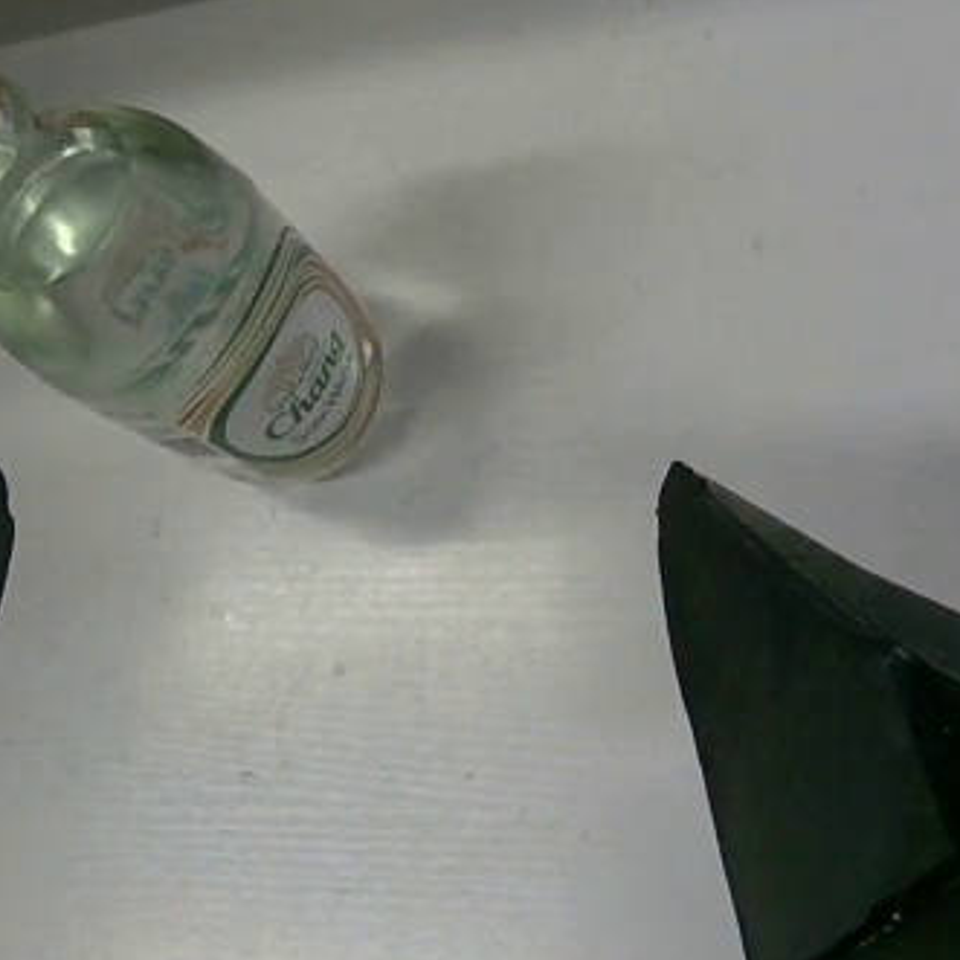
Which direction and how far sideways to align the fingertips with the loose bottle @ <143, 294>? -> Maybe 1.6 inches to the left.
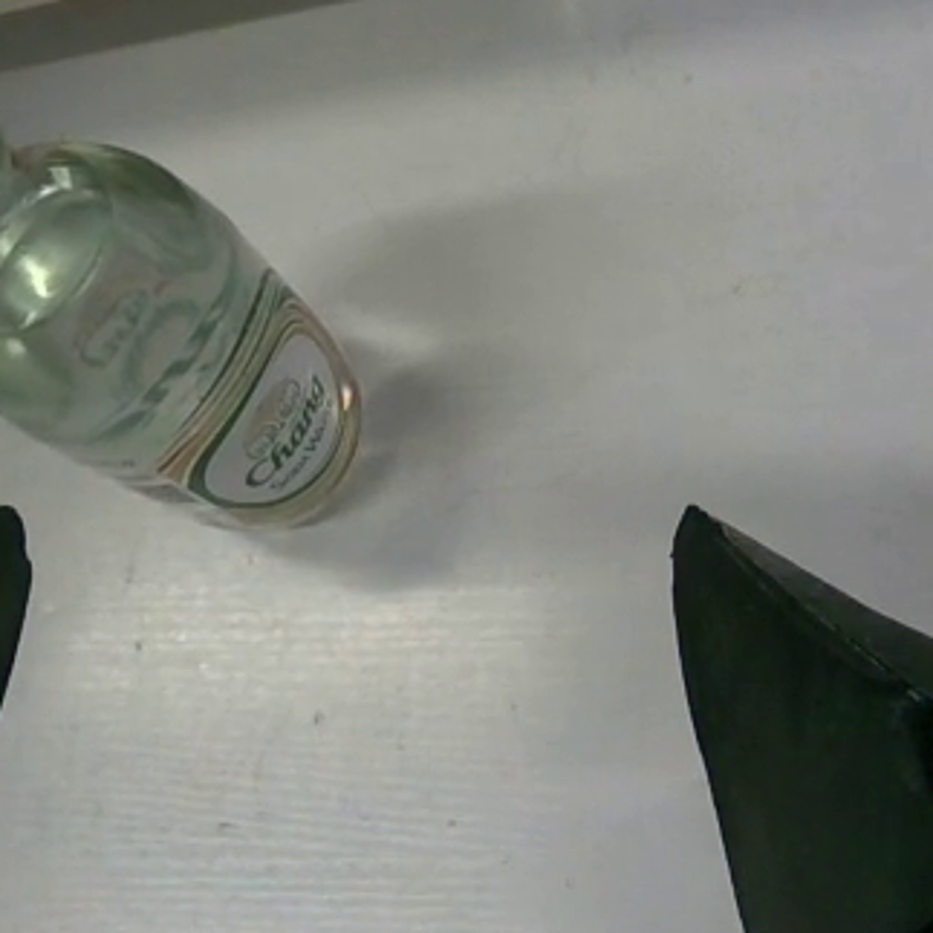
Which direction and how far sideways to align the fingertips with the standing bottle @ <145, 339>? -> Maybe 1.7 inches to the left.
